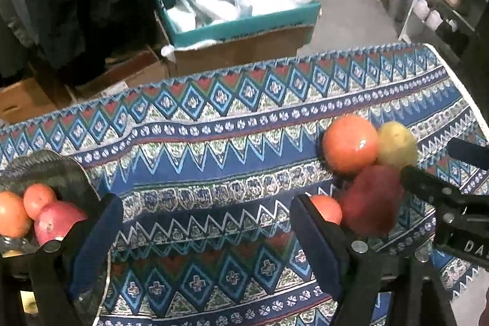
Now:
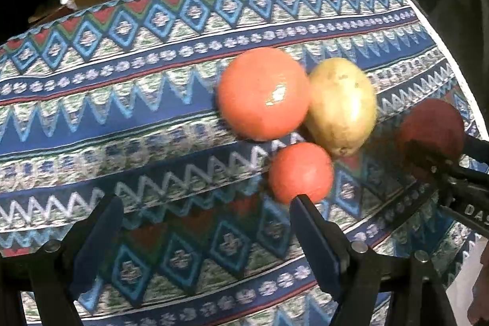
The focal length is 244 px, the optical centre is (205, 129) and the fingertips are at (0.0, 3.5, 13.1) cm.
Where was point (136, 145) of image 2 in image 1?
[270, 179]
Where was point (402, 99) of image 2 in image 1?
[435, 143]
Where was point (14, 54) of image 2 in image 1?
[155, 100]
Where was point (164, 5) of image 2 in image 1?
[276, 76]
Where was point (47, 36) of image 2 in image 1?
[183, 90]
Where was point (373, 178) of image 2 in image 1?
[401, 210]
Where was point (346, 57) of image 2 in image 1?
[397, 117]
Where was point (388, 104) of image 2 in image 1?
[426, 149]
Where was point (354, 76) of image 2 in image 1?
[403, 134]
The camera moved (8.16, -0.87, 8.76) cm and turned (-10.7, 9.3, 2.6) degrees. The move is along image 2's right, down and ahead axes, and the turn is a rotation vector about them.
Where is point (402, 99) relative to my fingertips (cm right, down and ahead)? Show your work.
In image 1: (435, 143)
Lens distortion: too large to triangulate
Depth by eye ≈ 21.1 cm
Right of the camera ≈ 22.7 cm
Down from the camera ≈ -3.5 cm
From the fingertips = (right, down, depth) - fingertips = (22.7, -3.5, 21.1) - (0.0, 3.5, 13.1) = (22.7, -7.0, 8.0) cm
Would the fingertips close on that exact spot? no
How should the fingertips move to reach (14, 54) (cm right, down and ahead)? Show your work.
In image 1: (155, 100)
Lens distortion: too large to triangulate
Depth by eye ≈ 18.1 cm
Right of the camera ≈ -19.1 cm
Down from the camera ≈ -7.5 cm
From the fingertips = (right, down, depth) - fingertips = (-19.1, -7.5, 18.1) - (0.0, 3.5, 13.1) = (-19.1, -11.0, 5.0) cm
Would the fingertips close on that exact spot? no
